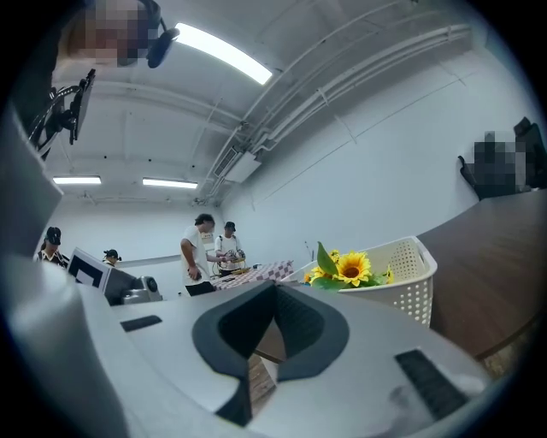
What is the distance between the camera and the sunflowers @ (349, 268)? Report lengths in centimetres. It's 25.2cm away.
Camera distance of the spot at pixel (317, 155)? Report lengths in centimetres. Maybe 201.4cm.
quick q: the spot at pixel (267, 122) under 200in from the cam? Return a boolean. True
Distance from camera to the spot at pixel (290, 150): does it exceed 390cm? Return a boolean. False
